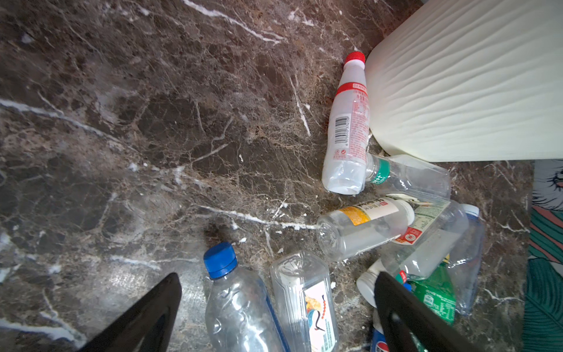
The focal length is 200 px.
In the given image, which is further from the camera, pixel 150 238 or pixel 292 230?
pixel 292 230

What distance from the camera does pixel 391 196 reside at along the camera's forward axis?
1.037 feet

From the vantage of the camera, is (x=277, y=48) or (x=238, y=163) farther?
(x=277, y=48)

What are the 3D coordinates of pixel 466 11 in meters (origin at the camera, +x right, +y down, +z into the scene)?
(0.193, -0.152, 0.200)

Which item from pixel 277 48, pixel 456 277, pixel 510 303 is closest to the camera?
pixel 277 48

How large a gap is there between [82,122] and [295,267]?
261 mm

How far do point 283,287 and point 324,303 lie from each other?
4.7cm

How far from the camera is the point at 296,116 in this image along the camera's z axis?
0.940 feet

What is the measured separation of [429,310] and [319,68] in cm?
30.8

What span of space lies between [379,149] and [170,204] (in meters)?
0.333

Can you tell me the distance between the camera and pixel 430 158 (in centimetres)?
31.0

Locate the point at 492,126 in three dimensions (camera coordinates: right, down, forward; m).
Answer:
(0.228, -0.044, 0.208)

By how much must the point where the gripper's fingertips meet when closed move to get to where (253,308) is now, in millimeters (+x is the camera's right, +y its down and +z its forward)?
(-21, 68, 85)

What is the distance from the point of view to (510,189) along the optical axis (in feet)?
1.713

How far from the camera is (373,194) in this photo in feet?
1.098

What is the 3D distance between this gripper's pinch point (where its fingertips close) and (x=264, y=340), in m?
0.126

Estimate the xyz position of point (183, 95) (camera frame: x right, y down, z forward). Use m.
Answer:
(-0.107, -0.081, 0.227)

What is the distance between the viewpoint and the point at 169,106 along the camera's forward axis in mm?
220

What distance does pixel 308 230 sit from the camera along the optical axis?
0.923 ft

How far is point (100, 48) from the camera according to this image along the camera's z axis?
197mm

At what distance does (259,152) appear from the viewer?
0.260m

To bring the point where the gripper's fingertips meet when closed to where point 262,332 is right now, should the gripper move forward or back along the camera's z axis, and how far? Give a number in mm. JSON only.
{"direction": "forward", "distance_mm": 83}

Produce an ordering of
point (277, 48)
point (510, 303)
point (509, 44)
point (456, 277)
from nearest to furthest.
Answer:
1. point (509, 44)
2. point (277, 48)
3. point (456, 277)
4. point (510, 303)

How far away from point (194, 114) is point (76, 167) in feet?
0.387

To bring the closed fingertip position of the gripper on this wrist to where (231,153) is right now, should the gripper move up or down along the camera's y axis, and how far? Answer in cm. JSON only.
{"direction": "up", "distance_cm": 7.1}

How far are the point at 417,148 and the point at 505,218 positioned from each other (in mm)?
446

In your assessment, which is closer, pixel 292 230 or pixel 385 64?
pixel 292 230
